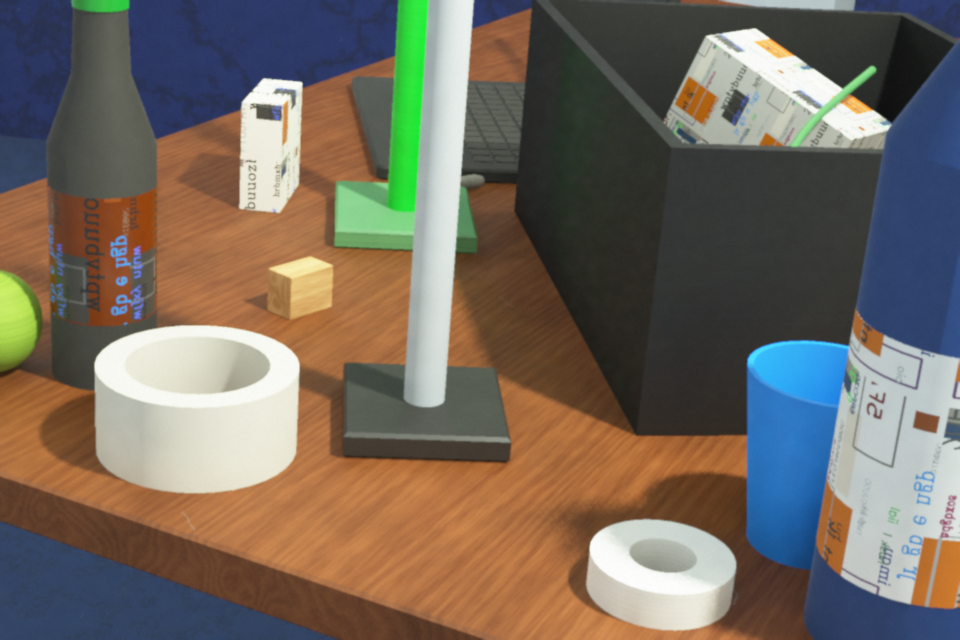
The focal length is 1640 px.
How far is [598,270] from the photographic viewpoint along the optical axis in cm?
102.6

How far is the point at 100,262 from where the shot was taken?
908 mm

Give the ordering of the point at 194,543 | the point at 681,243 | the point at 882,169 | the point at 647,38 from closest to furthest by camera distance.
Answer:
the point at 882,169 < the point at 194,543 < the point at 681,243 < the point at 647,38

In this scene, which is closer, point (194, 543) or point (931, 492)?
point (931, 492)

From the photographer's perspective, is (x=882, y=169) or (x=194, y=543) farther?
(x=194, y=543)

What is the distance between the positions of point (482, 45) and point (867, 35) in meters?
0.646

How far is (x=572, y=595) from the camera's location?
2.523 ft

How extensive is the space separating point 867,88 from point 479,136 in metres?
0.342

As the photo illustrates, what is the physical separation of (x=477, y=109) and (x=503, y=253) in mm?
359

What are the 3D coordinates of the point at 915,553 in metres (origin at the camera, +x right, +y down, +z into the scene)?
(0.185, 0.099, 0.698)

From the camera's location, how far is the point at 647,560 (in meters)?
0.790

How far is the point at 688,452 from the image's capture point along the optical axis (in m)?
0.920

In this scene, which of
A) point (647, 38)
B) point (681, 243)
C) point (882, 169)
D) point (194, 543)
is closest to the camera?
point (882, 169)

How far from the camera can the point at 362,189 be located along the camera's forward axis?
127.3 cm

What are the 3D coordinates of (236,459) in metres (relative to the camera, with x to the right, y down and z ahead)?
(-0.124, 0.071, 0.834)

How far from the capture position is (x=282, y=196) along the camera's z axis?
4.117 ft

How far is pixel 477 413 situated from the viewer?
0.911m

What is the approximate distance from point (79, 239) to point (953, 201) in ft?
1.578

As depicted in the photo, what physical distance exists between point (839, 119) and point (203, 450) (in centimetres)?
52.0

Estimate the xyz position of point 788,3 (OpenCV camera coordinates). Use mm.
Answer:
(732, -751, 3899)

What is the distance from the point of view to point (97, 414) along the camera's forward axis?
852 millimetres

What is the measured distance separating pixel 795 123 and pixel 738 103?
4.6 centimetres
